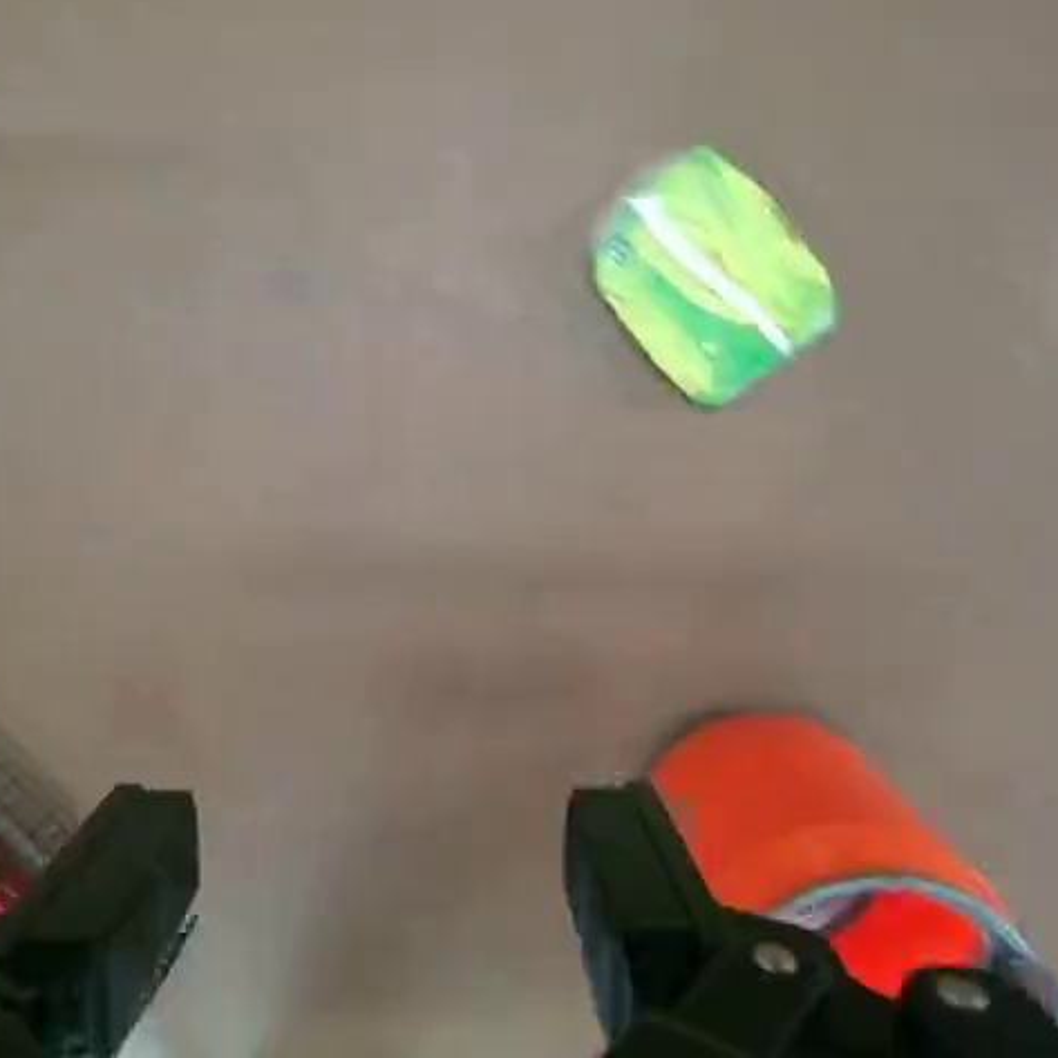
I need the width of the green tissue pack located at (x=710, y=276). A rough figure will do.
Close to 115 millimeters.
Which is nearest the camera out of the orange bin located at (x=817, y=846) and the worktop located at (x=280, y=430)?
The orange bin is closer to the camera.
